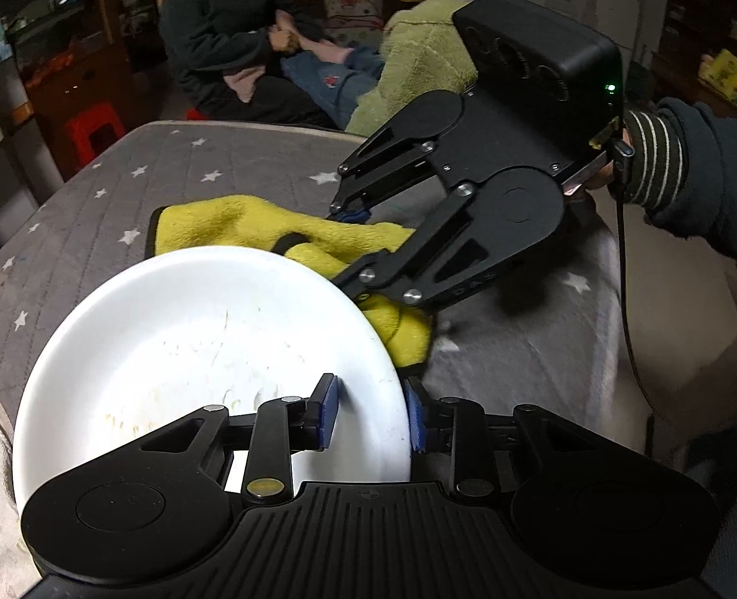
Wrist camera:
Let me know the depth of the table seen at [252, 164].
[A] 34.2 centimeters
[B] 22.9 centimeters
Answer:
A
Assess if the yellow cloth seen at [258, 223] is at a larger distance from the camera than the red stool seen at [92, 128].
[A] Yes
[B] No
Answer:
B
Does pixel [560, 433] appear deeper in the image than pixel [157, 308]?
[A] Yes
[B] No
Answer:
B
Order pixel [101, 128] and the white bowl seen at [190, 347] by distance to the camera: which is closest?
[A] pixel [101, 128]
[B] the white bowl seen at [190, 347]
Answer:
B
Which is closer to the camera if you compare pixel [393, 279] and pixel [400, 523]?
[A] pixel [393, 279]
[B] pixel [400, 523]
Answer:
B
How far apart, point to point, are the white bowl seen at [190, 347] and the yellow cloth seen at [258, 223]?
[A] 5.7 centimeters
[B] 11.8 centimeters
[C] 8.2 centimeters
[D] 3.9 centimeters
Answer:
C
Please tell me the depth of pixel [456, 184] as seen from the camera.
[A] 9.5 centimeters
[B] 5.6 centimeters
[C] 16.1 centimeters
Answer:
C
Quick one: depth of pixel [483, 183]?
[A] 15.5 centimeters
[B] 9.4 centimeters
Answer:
A
